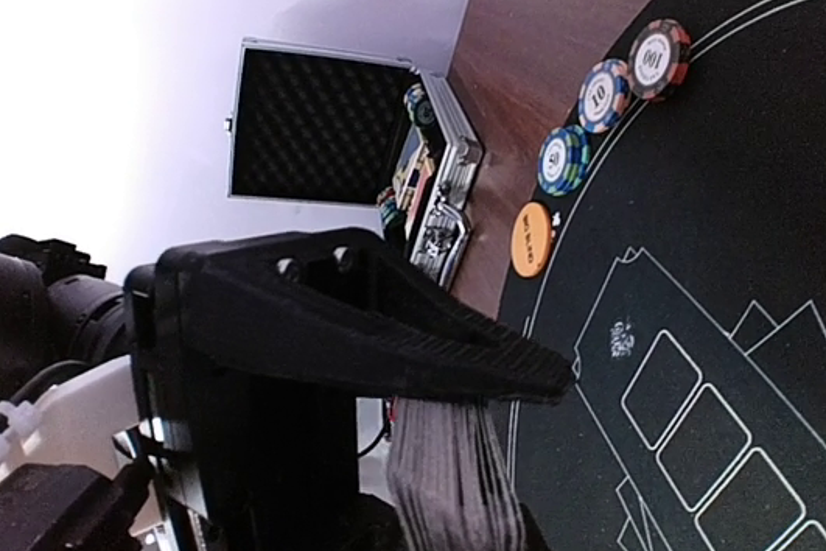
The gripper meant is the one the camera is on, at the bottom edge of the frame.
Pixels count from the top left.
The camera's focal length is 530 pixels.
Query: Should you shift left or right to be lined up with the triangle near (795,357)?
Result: right
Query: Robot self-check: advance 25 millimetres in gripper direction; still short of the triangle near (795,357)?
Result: yep
